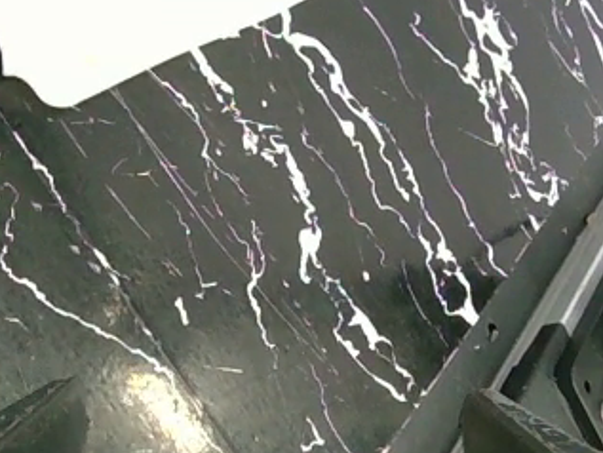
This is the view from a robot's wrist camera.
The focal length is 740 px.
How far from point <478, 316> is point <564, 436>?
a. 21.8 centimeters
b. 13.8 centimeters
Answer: a.
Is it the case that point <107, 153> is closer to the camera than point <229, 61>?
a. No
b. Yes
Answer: b.
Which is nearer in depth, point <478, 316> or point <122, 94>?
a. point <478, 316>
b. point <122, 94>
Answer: b.
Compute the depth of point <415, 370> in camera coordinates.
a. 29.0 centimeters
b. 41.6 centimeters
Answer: a.
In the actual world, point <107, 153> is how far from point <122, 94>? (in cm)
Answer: 2.1 centimeters
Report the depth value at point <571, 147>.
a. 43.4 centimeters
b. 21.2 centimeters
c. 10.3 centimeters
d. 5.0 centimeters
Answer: a.
